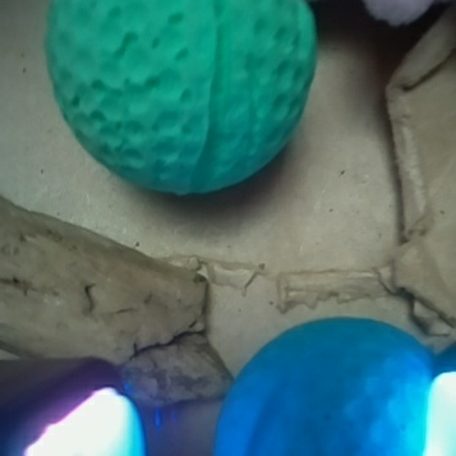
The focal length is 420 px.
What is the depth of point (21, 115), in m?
0.082
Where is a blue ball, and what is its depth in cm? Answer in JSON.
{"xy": [322, 428], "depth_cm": 4.9}
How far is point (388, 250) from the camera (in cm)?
8.3
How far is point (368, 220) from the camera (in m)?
0.084
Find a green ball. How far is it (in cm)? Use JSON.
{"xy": [180, 38], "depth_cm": 4.8}
